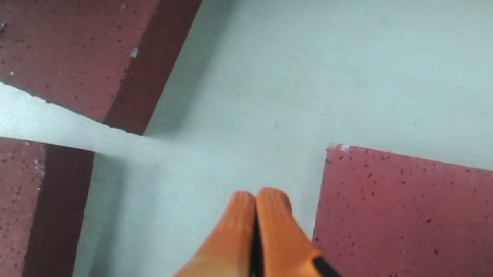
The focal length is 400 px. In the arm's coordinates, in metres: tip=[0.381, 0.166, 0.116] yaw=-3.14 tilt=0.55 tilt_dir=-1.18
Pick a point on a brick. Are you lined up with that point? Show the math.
Brick: pixel (99, 22)
Going straight down, the gripper lands at: (302, 196)
Offset right in the image ≈ -0.120 m
Offset up in the image ≈ 0.103 m
Image right, in the arm's axes = (cos(yaw), sin(yaw)) = (cos(-3.14), sin(-3.14)) = (-1.000, -0.002)
Image up, in the arm's axes = (-sin(yaw), cos(yaw)) = (0.002, -1.000)
Move = offset right * image right + offset up * image up = -0.120 * (-1.000, -0.002) + 0.103 * (0.002, -1.000) = (0.120, -0.103) m
New position = tip + move = (0.381, 0.166) + (0.120, -0.103) = (0.501, 0.063) m
Length of the move = sqrt(0.120^2 + (-0.103)^2) = 0.158 m
Lined up (within 0.02 m)? 0.158 >= 0.02, so no
